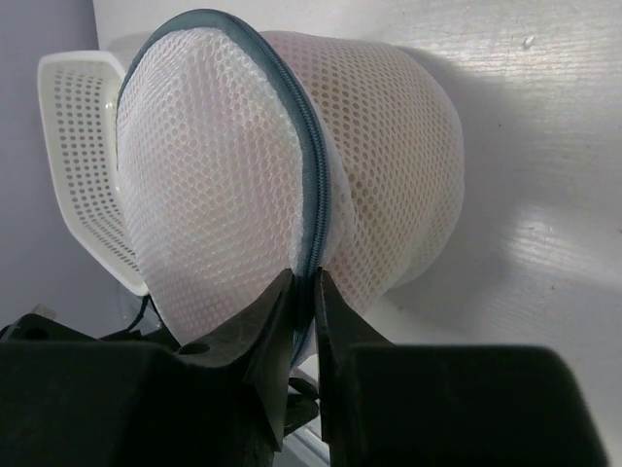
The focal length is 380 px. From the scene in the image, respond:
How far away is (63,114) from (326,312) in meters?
0.619

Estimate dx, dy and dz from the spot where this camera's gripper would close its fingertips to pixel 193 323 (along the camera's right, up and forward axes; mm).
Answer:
(-55, -26, 36)

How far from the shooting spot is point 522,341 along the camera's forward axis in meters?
0.212

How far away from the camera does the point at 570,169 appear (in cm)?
18.0

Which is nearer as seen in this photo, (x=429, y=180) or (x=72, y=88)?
(x=429, y=180)

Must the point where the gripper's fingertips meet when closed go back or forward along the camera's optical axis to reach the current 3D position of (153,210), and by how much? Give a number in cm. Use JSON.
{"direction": "forward", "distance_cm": 3.6}

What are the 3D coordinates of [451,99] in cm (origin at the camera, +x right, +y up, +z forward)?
(7.4, 7.4, 21.3)

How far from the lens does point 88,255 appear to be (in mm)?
673

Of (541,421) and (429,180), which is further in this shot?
(429,180)

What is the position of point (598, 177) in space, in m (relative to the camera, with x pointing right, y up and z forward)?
(0.128, 0.025, 0.173)

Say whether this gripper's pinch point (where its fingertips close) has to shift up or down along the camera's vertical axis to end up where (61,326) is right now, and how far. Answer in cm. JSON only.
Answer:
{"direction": "down", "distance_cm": 2.0}

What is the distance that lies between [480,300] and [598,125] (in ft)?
0.356

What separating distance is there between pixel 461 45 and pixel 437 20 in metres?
0.020

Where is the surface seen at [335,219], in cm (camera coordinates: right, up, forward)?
(0.6, 0.4, 13.8)

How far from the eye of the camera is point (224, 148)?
0.495 ft

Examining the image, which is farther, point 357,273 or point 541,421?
point 357,273

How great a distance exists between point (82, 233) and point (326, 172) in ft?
1.772

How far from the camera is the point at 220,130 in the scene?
15.0cm

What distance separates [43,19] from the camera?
55.1 cm

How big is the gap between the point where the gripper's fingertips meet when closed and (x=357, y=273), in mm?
21

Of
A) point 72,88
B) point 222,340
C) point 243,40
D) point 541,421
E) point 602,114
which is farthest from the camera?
point 72,88

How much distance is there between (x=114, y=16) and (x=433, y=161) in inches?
20.85

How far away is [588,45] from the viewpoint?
0.166 metres

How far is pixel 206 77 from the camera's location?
149 millimetres

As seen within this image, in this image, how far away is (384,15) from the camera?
0.759 feet

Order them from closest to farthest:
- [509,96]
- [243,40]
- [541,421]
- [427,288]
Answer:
[541,421] → [243,40] → [509,96] → [427,288]

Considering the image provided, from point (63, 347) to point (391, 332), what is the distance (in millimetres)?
262
